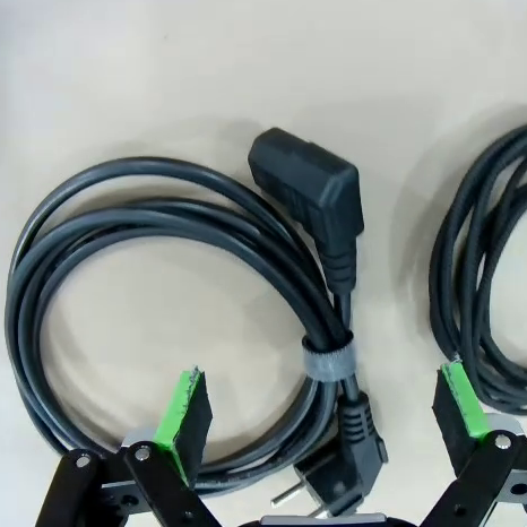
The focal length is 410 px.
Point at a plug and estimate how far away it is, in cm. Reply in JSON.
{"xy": [310, 181], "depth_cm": 11.6}
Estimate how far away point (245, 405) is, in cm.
16.9
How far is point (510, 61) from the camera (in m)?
0.14
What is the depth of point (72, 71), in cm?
12.3
